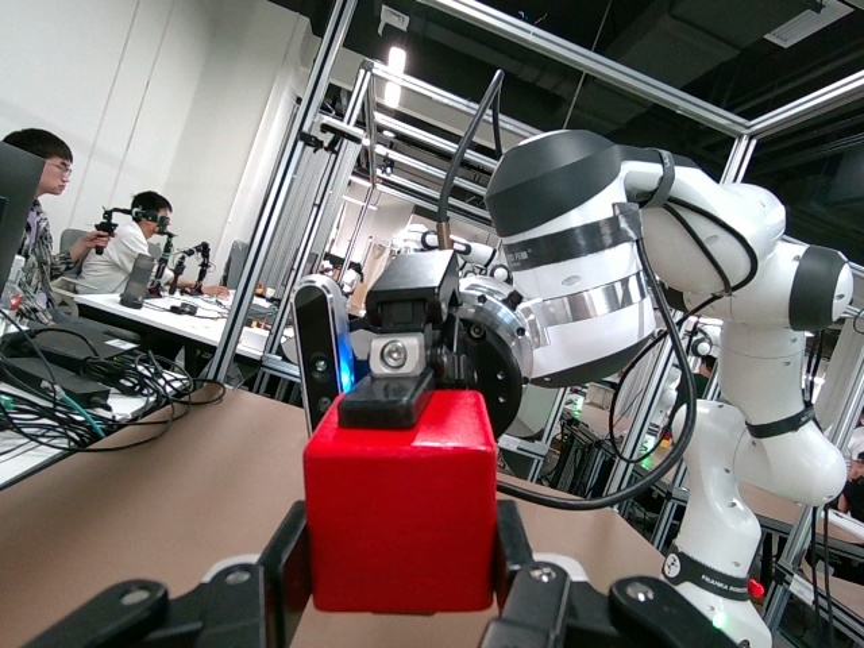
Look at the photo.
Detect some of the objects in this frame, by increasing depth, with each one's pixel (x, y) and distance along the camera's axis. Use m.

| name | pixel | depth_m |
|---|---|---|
| black electronic device | [319, 305] | 0.230 |
| black cable bundle | [45, 416] | 0.839 |
| black electronic device | [34, 373] | 0.900 |
| black computer monitor | [20, 170] | 0.990 |
| black electronic device | [66, 346] | 1.089 |

